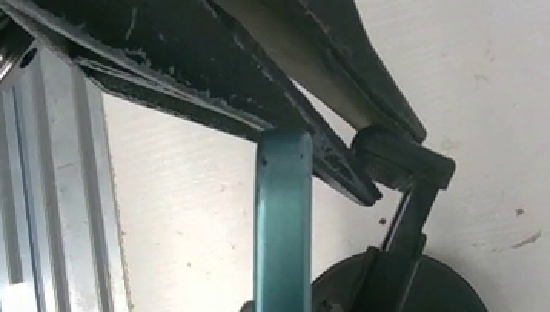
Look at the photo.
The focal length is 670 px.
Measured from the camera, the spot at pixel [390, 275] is 155 millimeters away.
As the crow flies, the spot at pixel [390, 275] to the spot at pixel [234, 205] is 245 millimeters.
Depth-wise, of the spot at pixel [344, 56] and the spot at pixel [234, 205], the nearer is the spot at pixel [344, 56].
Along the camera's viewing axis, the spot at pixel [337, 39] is 142 millimeters out.
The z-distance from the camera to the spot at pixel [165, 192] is 408 millimeters.
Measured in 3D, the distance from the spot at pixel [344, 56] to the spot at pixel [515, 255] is 246 millimeters.
